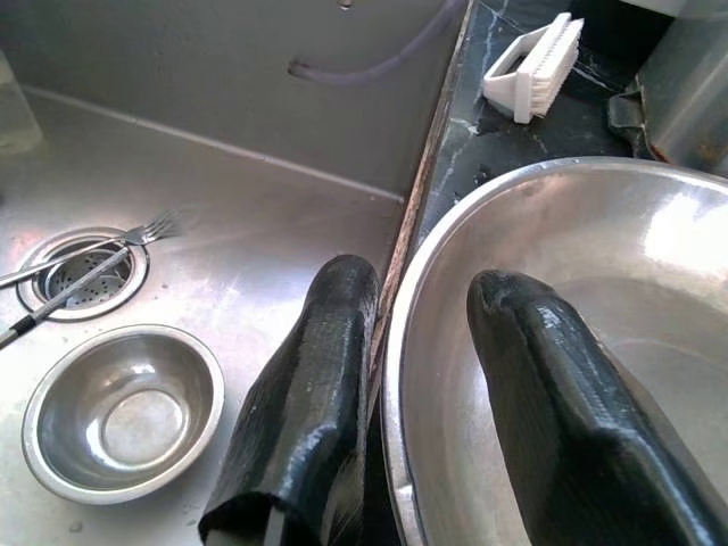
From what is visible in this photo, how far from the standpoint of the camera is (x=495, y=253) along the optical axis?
146 millimetres

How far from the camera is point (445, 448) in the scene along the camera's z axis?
0.112 m

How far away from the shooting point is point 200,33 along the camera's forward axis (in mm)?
422

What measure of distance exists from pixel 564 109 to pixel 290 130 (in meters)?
0.313

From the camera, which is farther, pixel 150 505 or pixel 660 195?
pixel 150 505

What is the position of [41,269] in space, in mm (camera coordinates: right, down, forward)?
(-289, 2, 402)

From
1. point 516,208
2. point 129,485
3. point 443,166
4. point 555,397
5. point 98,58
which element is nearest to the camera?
point 555,397

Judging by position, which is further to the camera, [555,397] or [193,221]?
[193,221]

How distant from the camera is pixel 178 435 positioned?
329 millimetres

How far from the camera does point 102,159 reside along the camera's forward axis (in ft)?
1.597

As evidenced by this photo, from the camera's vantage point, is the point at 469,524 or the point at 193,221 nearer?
the point at 469,524

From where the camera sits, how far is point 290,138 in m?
0.486

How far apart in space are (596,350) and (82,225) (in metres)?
0.485

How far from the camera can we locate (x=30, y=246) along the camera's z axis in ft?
1.366

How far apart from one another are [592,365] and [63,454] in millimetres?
341

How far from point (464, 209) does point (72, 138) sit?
0.528 m

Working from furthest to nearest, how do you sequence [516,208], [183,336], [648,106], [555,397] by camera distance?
1. [183,336]
2. [648,106]
3. [516,208]
4. [555,397]

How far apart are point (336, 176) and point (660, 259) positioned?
0.385 meters

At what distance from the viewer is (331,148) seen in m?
0.481

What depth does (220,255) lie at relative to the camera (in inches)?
17.14

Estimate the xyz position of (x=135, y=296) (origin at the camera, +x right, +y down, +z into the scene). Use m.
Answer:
(-0.202, 0.027, 0.400)

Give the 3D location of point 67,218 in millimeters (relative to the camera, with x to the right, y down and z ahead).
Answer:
(-289, -47, 438)

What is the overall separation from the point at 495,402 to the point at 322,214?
0.410 meters
